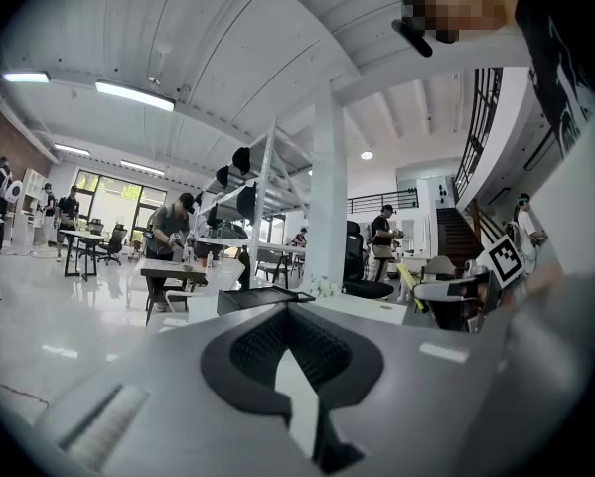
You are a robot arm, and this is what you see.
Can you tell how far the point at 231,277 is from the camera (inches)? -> 30.9
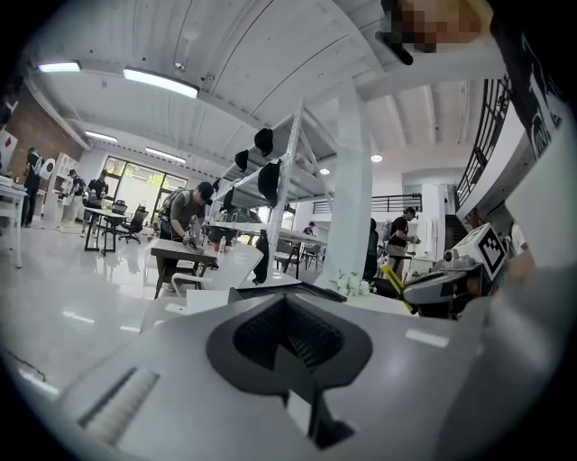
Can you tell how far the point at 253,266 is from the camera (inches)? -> 22.3
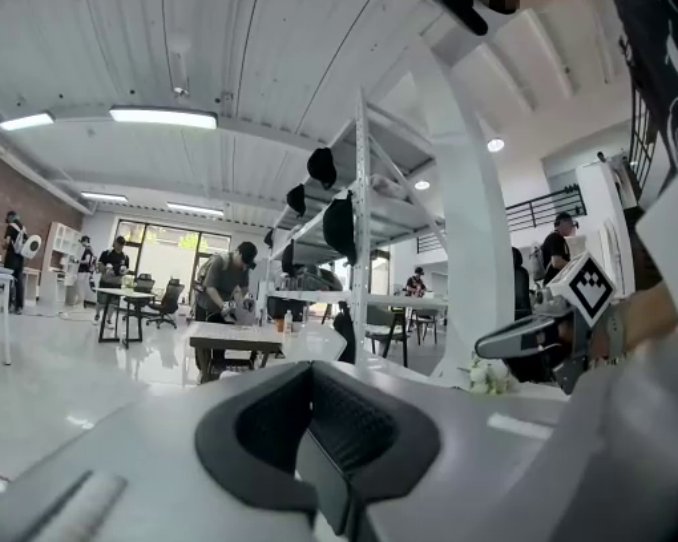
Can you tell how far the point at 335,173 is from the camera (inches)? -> 38.9
